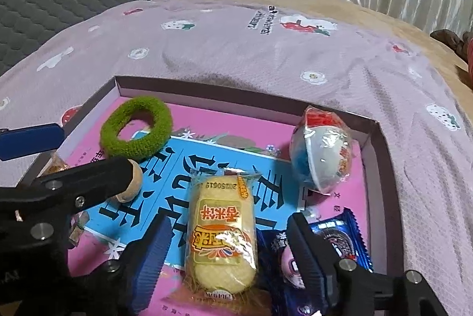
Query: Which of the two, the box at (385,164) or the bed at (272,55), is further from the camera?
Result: bed
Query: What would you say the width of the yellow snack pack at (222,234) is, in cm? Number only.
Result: 4.0
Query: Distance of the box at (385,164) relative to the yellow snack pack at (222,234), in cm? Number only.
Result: 15.3
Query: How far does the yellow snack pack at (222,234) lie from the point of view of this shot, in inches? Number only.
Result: 5.2
